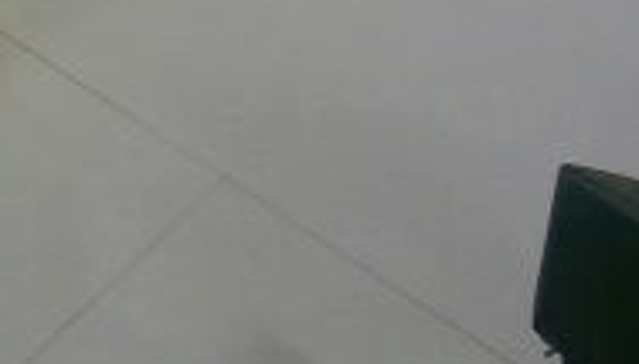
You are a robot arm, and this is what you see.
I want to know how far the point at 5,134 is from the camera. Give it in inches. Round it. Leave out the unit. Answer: 7
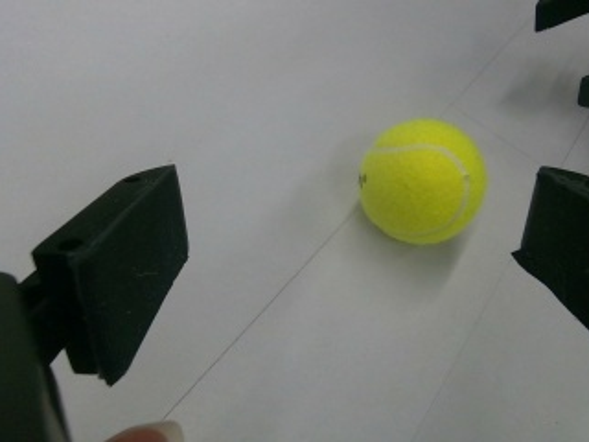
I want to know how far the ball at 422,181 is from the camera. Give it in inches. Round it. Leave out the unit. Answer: 7
